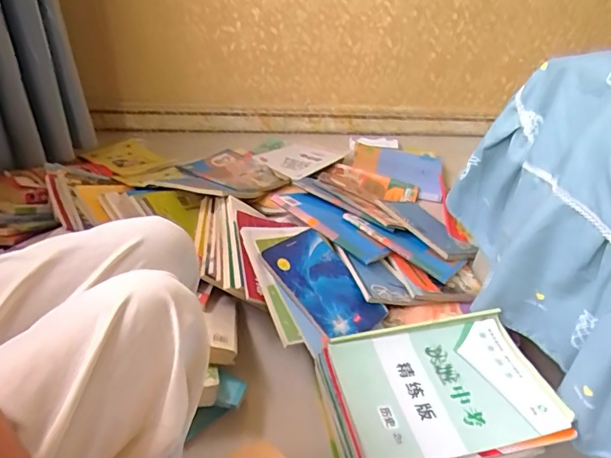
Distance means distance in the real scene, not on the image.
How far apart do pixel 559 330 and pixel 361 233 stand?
434 mm

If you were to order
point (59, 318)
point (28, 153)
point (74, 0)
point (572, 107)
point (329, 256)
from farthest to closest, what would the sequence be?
point (74, 0) → point (28, 153) → point (329, 256) → point (572, 107) → point (59, 318)

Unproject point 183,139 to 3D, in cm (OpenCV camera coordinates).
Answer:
(-42.5, -31.1, 164.2)

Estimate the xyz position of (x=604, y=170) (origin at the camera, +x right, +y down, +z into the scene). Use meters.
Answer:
(0.408, -0.080, 0.642)

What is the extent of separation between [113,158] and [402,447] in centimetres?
117.1

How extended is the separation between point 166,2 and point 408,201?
999mm

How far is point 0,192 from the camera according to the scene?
3.438 feet

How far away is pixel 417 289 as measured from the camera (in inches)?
37.46

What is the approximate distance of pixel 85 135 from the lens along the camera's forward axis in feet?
4.380

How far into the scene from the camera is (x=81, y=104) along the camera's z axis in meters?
1.308

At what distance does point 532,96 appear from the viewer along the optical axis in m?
0.836

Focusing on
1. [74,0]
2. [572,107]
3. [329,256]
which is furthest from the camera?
[74,0]

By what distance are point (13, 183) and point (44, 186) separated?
0.216 ft

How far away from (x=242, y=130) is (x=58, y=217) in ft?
2.622

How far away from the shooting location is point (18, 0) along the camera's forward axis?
3.590ft

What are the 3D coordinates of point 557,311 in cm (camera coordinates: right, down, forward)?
(38.8, 12.7, 72.4)

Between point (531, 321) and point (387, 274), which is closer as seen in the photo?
point (531, 321)

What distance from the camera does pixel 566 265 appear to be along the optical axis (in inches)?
26.90

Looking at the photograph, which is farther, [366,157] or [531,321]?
[366,157]

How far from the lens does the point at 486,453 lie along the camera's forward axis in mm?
607

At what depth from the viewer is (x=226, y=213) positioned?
974mm

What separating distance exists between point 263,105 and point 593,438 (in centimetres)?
134.8

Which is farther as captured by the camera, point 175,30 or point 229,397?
point 175,30
